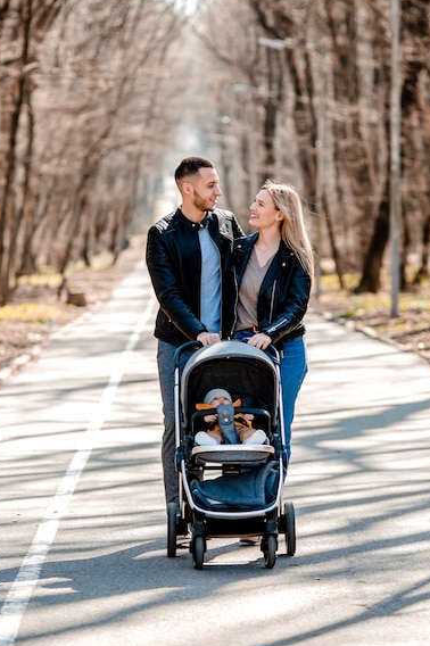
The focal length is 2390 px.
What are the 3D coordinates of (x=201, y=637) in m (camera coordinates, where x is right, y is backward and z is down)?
(-0.05, -9.82, 1.30)

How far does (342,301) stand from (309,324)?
42.3 feet

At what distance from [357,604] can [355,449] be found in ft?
29.1

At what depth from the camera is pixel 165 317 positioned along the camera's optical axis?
13.3 metres

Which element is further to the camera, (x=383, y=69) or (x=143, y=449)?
(x=383, y=69)

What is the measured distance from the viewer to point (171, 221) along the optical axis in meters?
13.1

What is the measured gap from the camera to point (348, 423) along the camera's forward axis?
73.9ft

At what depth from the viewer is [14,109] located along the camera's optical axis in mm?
51758

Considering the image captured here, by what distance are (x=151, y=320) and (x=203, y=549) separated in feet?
132

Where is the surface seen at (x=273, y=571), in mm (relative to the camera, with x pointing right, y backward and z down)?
(296, -12065, 1257)

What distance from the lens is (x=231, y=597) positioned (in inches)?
435

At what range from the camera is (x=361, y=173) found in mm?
69025

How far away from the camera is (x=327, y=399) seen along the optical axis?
26.0m

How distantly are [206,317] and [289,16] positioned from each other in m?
58.8

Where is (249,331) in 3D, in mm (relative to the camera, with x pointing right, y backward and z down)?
(190, -13038, 47)

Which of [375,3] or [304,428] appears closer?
[304,428]

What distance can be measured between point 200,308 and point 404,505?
2937 millimetres

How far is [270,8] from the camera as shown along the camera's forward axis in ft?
232

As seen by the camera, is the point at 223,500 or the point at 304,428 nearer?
the point at 223,500

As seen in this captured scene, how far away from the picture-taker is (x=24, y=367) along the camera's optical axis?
33.7m

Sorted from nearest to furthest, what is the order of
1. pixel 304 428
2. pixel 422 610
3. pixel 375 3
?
pixel 422 610 → pixel 304 428 → pixel 375 3

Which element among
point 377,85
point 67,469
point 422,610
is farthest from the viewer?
point 377,85

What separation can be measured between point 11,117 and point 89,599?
41.2 m
